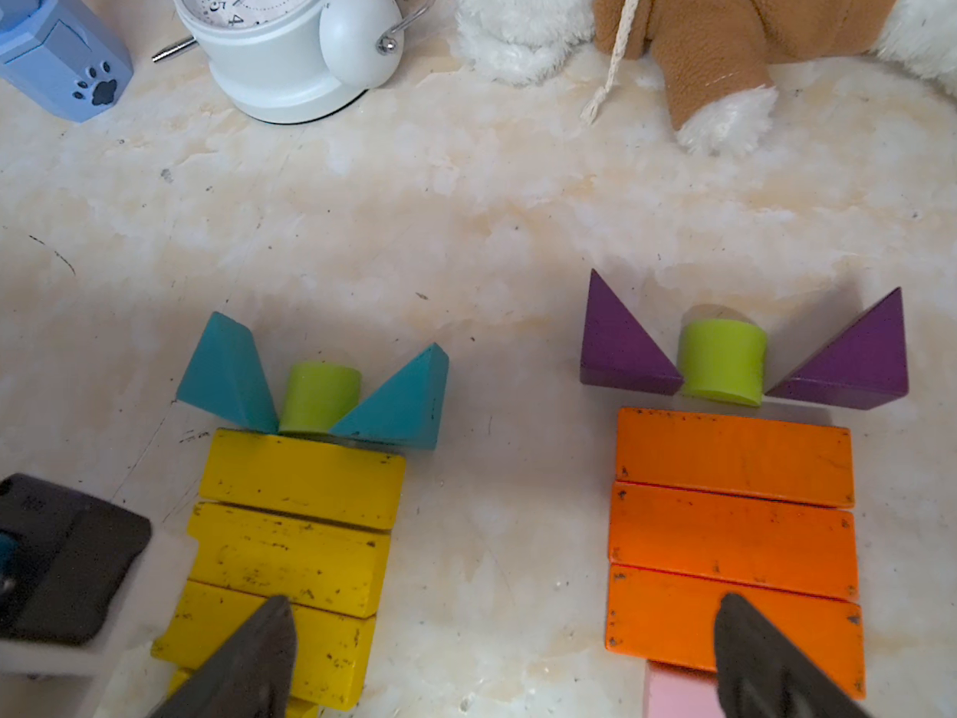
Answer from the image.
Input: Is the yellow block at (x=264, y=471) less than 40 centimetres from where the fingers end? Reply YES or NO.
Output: YES
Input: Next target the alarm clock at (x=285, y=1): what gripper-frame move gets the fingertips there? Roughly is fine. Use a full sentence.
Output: For the tool tip to get to the alarm clock at (x=285, y=1), move it 11 centimetres left, 11 centimetres up and 25 centimetres forward.
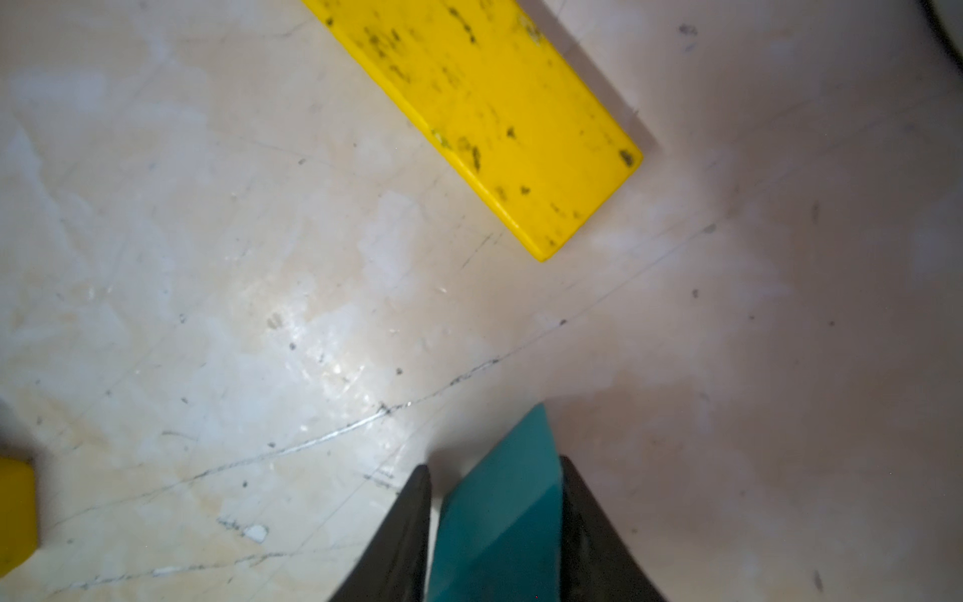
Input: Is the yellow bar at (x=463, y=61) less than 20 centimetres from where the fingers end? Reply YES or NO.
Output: YES
